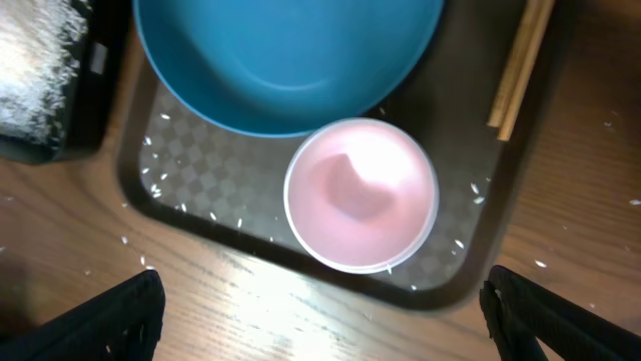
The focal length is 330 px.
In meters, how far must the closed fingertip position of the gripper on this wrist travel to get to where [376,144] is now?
0.099

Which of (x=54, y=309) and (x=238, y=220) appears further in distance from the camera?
(x=54, y=309)

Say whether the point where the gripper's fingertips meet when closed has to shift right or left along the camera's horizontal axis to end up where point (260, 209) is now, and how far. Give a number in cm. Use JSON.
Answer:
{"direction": "left", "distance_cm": 4.5}

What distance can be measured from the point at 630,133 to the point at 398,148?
186mm

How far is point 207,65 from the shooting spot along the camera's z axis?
9.80 inches

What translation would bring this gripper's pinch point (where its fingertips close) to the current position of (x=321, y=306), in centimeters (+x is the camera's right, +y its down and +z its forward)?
(0.3, 6.5, 16.1)

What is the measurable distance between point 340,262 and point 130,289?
10.6cm

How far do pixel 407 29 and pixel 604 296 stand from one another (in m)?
0.232

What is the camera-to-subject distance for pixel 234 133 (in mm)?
262

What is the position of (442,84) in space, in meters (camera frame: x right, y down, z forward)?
(0.092, -0.069, 0.238)

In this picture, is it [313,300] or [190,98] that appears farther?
[313,300]

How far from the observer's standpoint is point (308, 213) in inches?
7.19

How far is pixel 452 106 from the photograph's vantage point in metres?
0.237

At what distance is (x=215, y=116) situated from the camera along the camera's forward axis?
0.702 feet

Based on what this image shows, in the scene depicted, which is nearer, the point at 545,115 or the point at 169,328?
the point at 545,115

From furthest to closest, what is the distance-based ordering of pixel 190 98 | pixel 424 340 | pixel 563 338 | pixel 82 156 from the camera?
pixel 82 156, pixel 424 340, pixel 190 98, pixel 563 338

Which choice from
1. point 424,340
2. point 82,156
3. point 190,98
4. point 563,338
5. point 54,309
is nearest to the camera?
point 563,338

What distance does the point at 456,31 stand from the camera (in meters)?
0.236

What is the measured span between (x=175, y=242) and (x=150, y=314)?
0.655 feet

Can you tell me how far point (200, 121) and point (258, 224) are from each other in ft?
0.316

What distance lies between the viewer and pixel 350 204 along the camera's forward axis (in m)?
0.244

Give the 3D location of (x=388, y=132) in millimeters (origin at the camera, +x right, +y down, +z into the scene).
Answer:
(35, -23, 162)

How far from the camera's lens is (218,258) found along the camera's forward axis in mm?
268

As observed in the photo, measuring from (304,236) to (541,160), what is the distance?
182mm

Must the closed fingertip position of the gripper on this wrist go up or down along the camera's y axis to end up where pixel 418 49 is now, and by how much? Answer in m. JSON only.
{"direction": "up", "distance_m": 0.113}

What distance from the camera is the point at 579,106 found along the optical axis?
0.228 metres

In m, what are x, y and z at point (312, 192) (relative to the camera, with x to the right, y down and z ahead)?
(-0.003, 0.007, 0.188)
